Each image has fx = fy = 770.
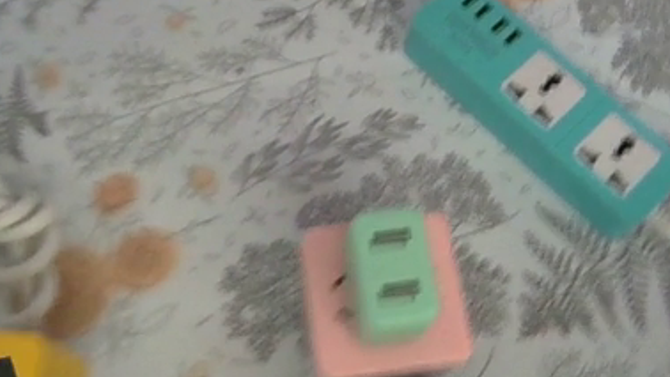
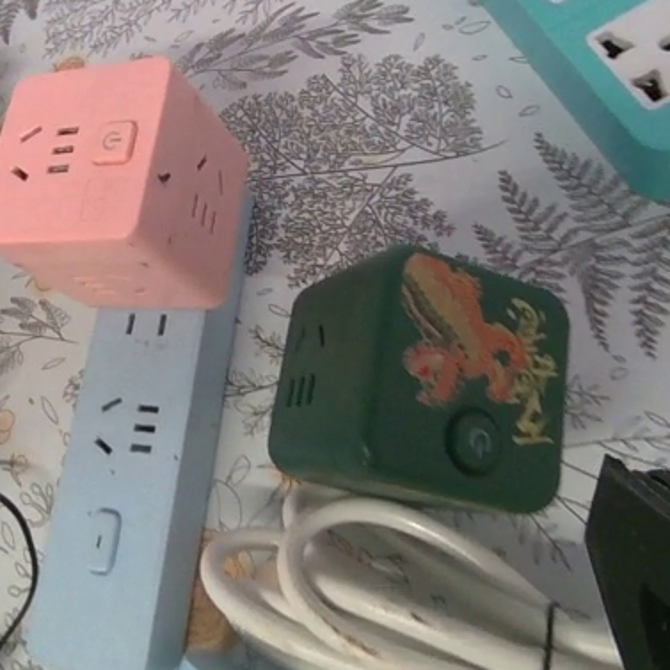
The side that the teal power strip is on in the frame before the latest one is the right.
